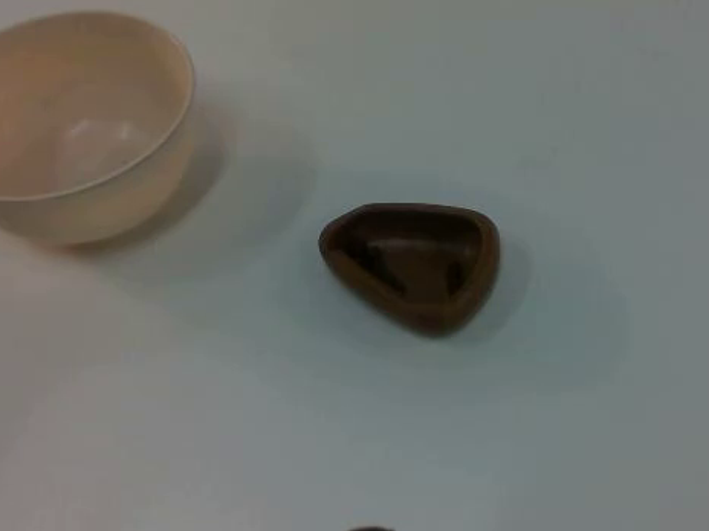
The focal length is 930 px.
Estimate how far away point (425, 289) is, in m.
0.478
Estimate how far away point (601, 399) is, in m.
0.441
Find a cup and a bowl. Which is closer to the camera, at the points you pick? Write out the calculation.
Cup: pixel (413, 263), depth ≈ 49.0 cm
Bowl: pixel (71, 122), depth ≈ 55.0 cm
Comparison: 49.0 < 55.0
Closer: cup
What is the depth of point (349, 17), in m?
0.622
